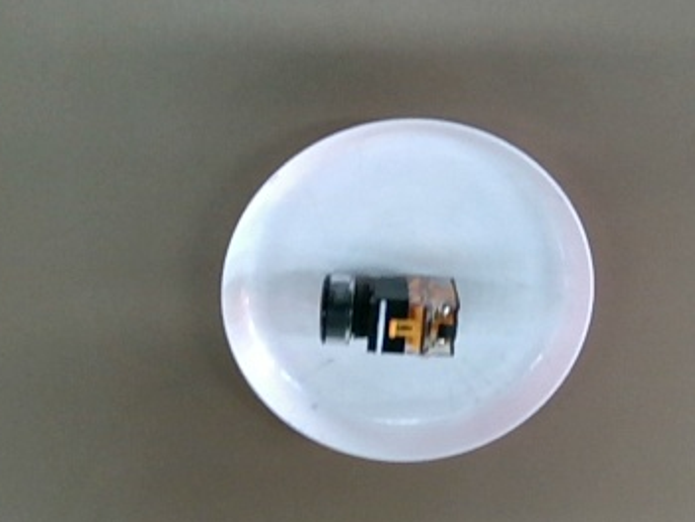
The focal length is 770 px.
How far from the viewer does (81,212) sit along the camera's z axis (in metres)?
0.385

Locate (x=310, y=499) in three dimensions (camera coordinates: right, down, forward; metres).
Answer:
(-0.020, 0.137, 0.441)

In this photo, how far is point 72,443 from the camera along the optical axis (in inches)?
16.93

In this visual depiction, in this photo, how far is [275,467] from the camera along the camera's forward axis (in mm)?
434

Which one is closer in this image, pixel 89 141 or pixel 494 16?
pixel 494 16

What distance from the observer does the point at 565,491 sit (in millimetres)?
437

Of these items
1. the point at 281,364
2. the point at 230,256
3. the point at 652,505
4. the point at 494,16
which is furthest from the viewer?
the point at 652,505

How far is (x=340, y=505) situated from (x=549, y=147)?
234mm

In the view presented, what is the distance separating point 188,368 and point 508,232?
0.182 metres

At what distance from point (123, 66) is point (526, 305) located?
0.226 metres

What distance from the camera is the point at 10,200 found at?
1.259ft

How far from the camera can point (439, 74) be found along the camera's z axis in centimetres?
35.8

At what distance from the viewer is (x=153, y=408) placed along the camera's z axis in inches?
16.61

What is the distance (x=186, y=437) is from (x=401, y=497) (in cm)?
12.6

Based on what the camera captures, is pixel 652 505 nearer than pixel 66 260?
No

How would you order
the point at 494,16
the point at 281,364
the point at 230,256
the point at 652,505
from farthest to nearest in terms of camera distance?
the point at 652,505 > the point at 281,364 > the point at 230,256 > the point at 494,16

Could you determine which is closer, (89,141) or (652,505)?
(89,141)

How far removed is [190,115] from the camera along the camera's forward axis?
14.48 inches

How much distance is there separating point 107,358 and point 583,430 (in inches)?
10.31

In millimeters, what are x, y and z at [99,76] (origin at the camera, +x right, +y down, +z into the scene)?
(-110, -83, 363)

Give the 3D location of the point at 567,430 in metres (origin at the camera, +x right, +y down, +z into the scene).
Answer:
(0.126, 0.097, 0.423)

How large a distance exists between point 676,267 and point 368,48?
196 millimetres

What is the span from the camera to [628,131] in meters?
0.364
